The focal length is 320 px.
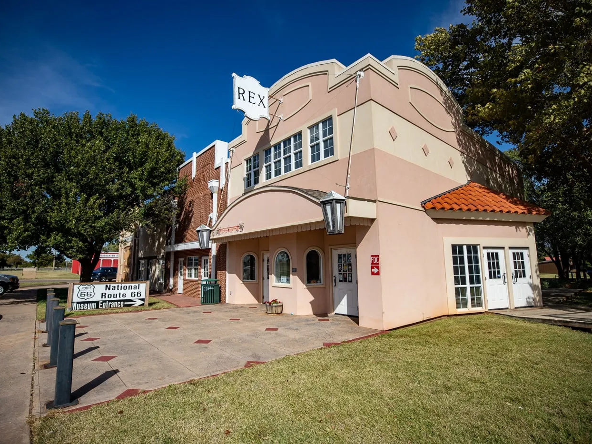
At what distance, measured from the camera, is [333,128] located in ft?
33.7

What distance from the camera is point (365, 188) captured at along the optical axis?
9.19 m

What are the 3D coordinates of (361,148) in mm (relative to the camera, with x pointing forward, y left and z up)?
(9378, -1862, 2115)

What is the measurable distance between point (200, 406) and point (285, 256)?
803cm

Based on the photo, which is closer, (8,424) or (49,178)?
(8,424)

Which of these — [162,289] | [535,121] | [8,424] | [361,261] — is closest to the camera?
[8,424]

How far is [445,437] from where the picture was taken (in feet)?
11.2

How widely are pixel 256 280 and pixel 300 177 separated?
586cm

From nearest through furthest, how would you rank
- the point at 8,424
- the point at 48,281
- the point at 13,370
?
1. the point at 8,424
2. the point at 13,370
3. the point at 48,281

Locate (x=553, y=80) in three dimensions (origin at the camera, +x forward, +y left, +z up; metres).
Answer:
(11.76, -9.05, 4.98)

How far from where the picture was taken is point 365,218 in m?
8.67

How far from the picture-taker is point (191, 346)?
282 inches

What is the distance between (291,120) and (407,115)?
4055 millimetres

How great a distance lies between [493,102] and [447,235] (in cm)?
745

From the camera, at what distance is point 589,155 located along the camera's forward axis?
1464 cm

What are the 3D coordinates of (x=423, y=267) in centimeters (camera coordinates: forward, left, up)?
(1002, -387, -137)

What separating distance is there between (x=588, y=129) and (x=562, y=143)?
855mm

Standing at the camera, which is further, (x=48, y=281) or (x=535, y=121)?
(x=48, y=281)

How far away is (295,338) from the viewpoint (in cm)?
781

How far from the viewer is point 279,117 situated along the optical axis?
1262cm

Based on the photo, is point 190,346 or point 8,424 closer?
point 8,424

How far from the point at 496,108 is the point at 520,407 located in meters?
11.4

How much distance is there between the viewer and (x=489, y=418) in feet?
12.5
